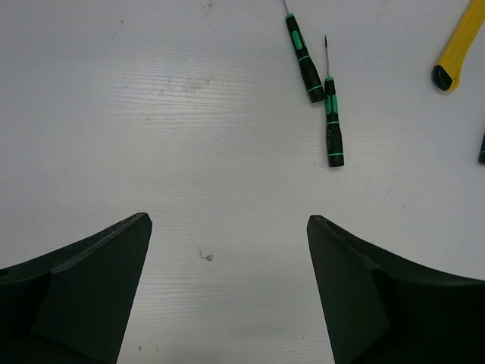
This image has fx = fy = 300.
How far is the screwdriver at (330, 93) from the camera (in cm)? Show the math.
True size: about 13.5 cm
Edge pixels: (327, 45), (336, 166)
Size in the image = sqrt((336 - 327)^2 + (166 - 45)^2) = 121 px
Distance from the camera = focal length * true size / size in the image = 300 * 13.5 / 121 = 33.5 cm
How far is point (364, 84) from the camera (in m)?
0.331
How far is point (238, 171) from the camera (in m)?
0.323
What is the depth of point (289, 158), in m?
0.327
